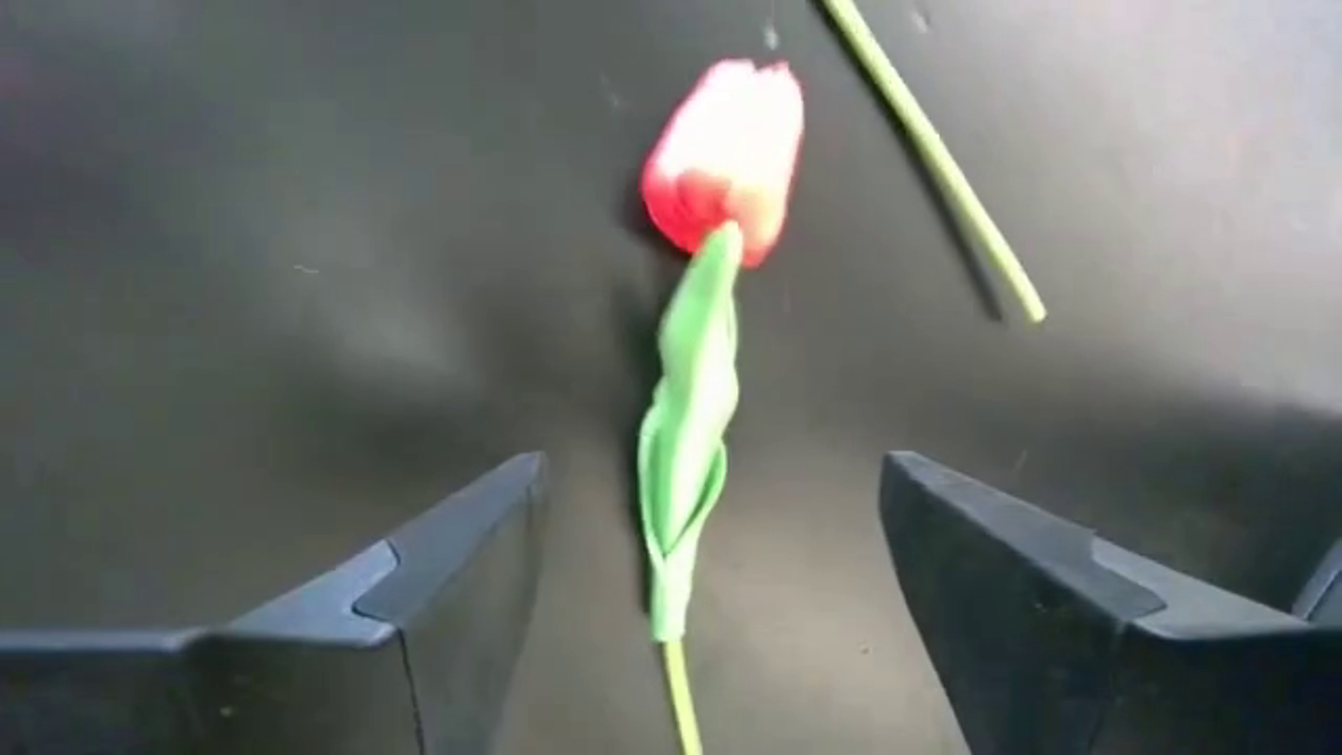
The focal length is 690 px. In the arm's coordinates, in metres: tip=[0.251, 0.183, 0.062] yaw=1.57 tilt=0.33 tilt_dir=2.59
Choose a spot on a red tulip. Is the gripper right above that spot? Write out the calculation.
Red tulip: at (724, 154)
Spot straight below the gripper: (662, 425)
Error right in the image ≈ 0.014 m
Error up in the image ≈ 0.065 m
Image right, in the arm's axes = (cos(yaw), sin(yaw)) = (cos(1.57), sin(1.57)) = (0.001, 1.000)
Image up, in the arm's axes = (-sin(yaw), cos(yaw)) = (-1.000, 0.001)
Move = error right · image right + error up · image up = 0.014 · (0.001, 1.000) + 0.065 · (-1.000, 0.001) = (-0.065, 0.014) m
Goal = tip + move = (0.251, 0.183) + (-0.065, 0.014) = (0.186, 0.197) m
Distance to move = √((-0.065)² + 0.014²) = 0.066 m
Lined up (within 0.02 m)? 0.066 ≥ 0.02, so no
